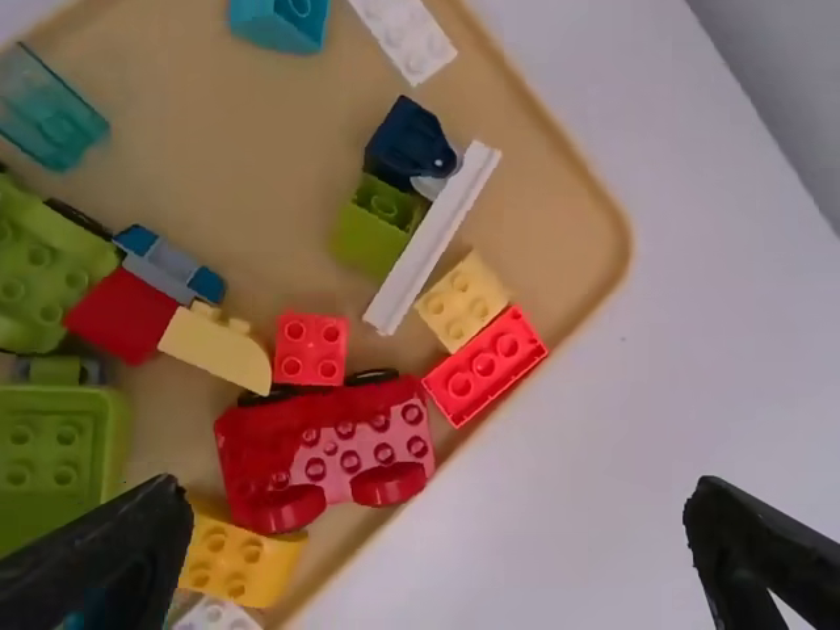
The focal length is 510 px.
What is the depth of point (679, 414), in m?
0.31
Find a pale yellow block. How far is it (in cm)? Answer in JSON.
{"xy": [463, 301], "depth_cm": 25.2}
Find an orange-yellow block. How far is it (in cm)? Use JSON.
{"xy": [238, 559], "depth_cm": 22.7}
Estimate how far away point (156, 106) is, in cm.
23.6
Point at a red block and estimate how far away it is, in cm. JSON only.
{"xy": [484, 365], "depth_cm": 26.3}
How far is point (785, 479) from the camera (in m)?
0.33
